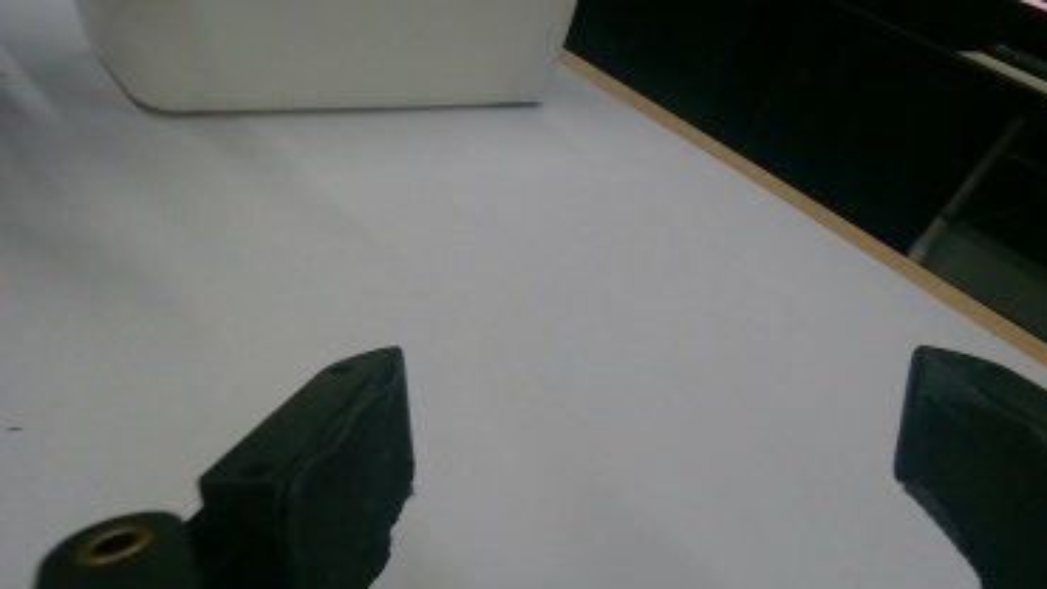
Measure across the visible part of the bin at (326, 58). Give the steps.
Real size ≈ 26.1 cm
Opposite edges: (100, 56), (558, 56)
Size in pixels = 558 − 100 = 458 px
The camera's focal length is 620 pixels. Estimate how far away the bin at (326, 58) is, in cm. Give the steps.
Distance from the camera = focal length × real size ÷ size in pixels = 620 × 26.1 ÷ 458 = 35.3 cm
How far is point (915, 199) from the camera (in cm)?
170.8
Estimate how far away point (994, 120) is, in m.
1.497
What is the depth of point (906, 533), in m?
0.235
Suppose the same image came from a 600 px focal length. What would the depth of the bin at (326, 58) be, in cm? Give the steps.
Distance from the camera = focal length × real size ÷ size in pixels = 600 × 26.1 ÷ 458 = 34.2 cm
